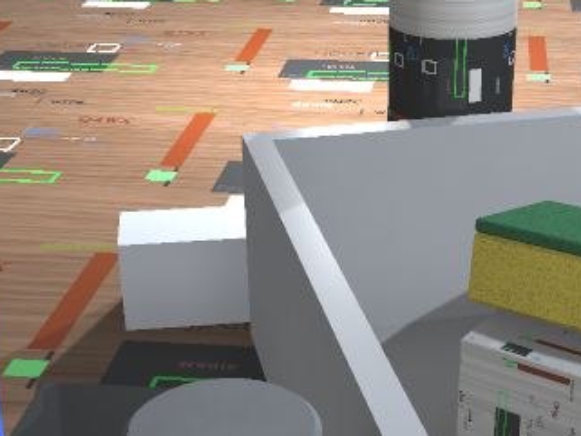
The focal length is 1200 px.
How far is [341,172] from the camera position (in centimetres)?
64.1

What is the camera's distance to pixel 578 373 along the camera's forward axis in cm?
49.6

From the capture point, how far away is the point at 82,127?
102.4cm

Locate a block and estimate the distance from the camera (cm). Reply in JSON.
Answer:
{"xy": [183, 266], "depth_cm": 68.0}

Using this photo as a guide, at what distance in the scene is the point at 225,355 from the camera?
663 mm

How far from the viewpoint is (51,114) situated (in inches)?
41.60
